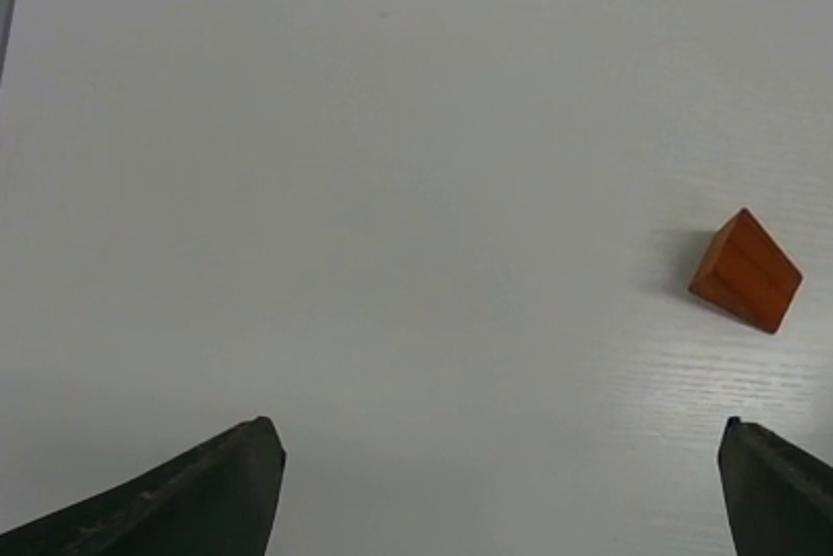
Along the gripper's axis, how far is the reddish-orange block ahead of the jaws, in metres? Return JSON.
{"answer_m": 0.142}
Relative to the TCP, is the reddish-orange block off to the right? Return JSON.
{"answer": true}
